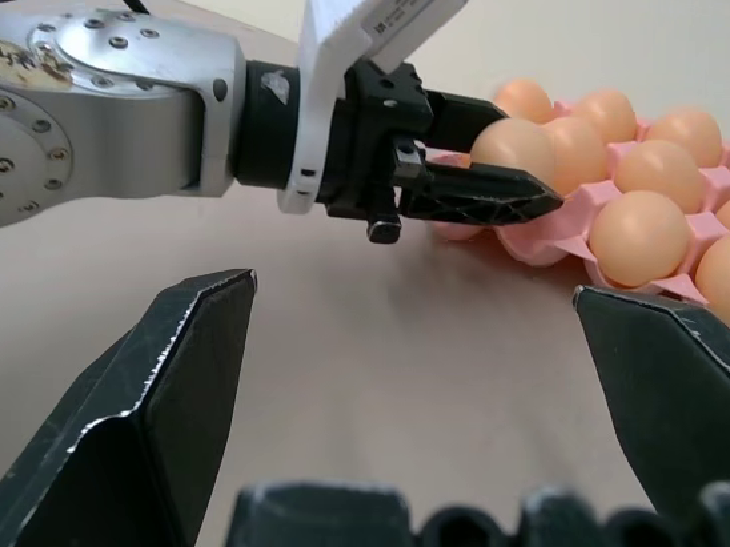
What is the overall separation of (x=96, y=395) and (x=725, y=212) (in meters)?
0.269

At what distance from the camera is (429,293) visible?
0.840ft

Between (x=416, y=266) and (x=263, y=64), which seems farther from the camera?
(x=416, y=266)

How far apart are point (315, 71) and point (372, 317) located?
115 mm

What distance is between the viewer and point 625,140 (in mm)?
290

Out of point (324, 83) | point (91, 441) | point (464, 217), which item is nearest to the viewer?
point (91, 441)

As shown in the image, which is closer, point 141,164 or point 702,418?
point 702,418

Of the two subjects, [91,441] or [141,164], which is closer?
[91,441]

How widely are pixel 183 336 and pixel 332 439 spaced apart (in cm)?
14.5

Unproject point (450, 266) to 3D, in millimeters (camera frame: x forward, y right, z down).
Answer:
(269, 44, -4)

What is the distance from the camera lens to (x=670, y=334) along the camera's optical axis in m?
0.074

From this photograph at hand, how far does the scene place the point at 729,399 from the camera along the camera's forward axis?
0.208 ft

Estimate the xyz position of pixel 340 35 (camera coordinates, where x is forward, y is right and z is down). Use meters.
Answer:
(0.167, -0.008, -0.077)

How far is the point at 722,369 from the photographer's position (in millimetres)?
65

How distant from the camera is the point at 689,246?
22.4 centimetres

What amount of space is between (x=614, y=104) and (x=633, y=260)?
0.119 metres

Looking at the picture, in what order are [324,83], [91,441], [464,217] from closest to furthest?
[91,441], [324,83], [464,217]

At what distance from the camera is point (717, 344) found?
6.8 cm

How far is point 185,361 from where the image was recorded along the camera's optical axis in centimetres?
6.8

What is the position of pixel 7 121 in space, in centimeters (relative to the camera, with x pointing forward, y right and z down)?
(15.5, -10.6, -4.5)

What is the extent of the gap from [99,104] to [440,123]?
0.144m

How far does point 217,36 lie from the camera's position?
19.2 centimetres

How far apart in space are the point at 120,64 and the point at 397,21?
0.091m
